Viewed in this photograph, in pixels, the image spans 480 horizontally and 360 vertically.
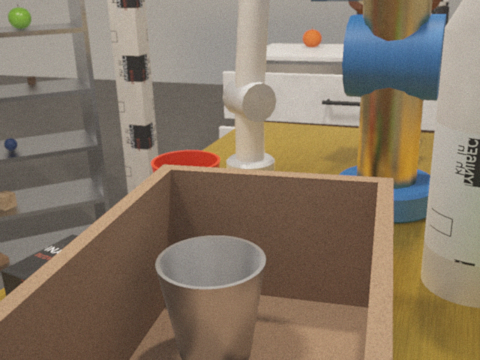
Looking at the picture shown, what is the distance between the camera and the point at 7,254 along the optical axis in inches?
79.40

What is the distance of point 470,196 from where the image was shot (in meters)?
0.452

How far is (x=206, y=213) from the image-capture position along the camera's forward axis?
19.24 inches

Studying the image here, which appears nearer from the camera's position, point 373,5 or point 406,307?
point 406,307

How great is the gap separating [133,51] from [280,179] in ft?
5.077

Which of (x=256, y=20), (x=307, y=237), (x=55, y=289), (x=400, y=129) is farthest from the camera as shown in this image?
(x=256, y=20)

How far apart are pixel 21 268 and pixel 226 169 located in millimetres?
215

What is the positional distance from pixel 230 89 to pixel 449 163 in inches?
14.18

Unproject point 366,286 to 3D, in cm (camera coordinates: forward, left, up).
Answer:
(47.3, -10.9, -9.1)

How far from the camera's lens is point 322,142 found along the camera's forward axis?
3.151ft

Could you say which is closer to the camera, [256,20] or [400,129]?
[400,129]

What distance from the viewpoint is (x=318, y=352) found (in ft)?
1.394

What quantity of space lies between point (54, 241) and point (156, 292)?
1.769 metres

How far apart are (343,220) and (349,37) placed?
0.246 metres

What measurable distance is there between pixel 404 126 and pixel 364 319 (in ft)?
0.837

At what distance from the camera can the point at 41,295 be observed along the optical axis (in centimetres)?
30.6

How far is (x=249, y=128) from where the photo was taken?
2.442 ft

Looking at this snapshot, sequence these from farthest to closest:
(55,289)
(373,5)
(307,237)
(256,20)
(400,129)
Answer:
(256,20)
(400,129)
(373,5)
(307,237)
(55,289)

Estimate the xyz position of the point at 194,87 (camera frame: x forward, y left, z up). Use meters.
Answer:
(5.048, 0.416, 0.849)

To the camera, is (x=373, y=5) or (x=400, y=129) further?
(x=400, y=129)

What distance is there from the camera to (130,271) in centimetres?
41.6

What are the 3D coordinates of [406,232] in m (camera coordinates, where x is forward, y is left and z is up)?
(0.622, -0.188, -0.060)

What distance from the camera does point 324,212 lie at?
460 millimetres
